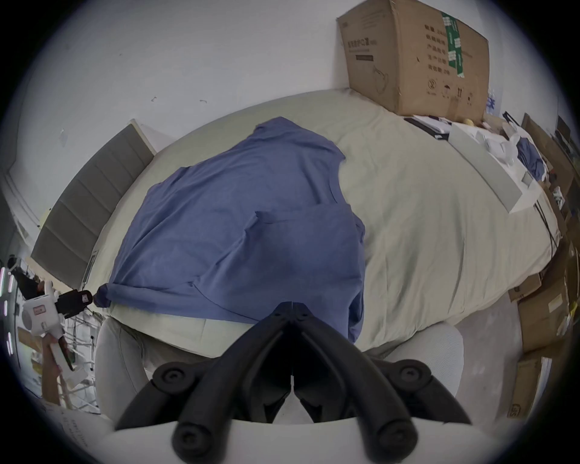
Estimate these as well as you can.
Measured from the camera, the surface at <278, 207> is 0.28 meters away.
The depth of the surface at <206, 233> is 0.29 meters.
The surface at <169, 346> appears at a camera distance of 0.19 meters.
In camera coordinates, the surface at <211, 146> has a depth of 0.57 meters.
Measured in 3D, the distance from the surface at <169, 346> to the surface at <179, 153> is 0.82 meters.
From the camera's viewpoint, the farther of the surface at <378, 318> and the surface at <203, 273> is the surface at <203, 273>.
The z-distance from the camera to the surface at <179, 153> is 0.67 meters.
